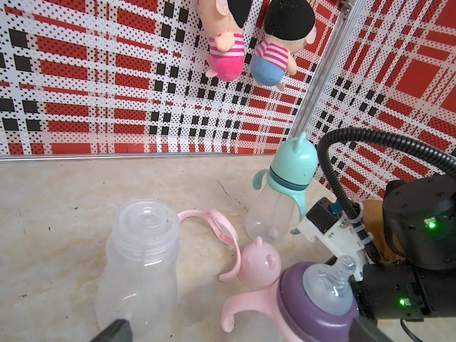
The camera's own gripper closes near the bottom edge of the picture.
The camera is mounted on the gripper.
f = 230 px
Which direction and how far sideways to align the fingertips with the bottle seen at <150, 273>, in centimeters? Reply in plain English. Answer: The lateral offset of the bottle seen at <150, 273> from the gripper fingertips is 7.4 cm to the left.
Along the tool's pointing axis, how far past the tip is the bottle seen at <150, 273>, in centimeters? Reply in plain English. Answer: Looking down the gripper's axis, the fingertips are behind the bottle seen at <150, 273> by 8.5 cm.
